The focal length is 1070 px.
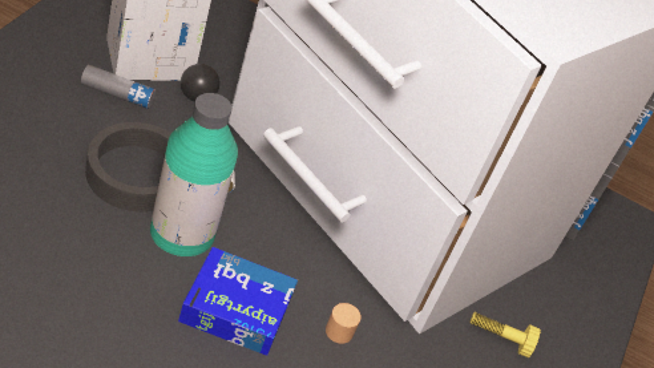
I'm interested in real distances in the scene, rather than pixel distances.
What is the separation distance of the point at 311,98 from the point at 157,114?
0.196 meters

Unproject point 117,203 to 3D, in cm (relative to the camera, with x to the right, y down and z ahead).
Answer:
(-18.9, 1.8, 99.4)

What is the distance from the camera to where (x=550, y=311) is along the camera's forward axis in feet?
3.414

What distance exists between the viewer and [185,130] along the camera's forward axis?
2.945 ft

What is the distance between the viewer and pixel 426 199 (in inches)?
35.24

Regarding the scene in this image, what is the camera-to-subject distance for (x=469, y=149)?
83.4 centimetres

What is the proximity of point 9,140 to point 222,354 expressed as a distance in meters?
0.296

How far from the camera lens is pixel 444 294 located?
94.7cm

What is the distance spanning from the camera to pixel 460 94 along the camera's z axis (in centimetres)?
82.3

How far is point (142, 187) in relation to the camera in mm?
989

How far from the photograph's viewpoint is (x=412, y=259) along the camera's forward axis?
3.067 ft

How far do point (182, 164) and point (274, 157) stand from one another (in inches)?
6.55

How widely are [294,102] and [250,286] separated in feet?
0.581

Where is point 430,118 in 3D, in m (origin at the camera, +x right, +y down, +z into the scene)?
(0.083, -0.052, 0.859)

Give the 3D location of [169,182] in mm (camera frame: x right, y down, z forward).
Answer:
(-133, -1, 922)

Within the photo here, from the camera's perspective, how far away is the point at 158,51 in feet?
3.599
